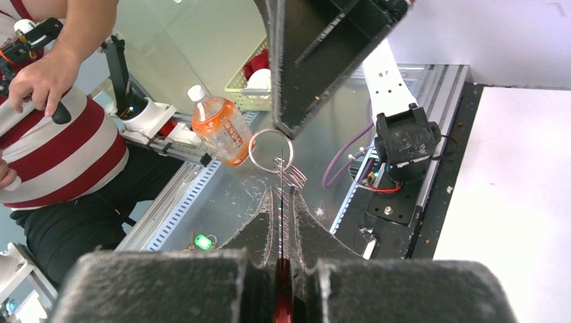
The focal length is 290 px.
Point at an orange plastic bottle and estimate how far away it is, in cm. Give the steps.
Location: (221, 131)
Endpoints: (190, 88), (246, 157)
Size in the image = sqrt((246 - 190)^2 + (157 - 88)^2) = 89 px
Actual size ≈ 19.5 cm
Depth = focal length * actual size / size in the image = 290 * 19.5 / 89 = 63.5 cm
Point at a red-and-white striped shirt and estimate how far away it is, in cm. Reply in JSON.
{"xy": [61, 149], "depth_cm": 74.3}
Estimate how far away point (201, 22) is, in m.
1.42
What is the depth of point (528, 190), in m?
0.44
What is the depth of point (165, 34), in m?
1.52
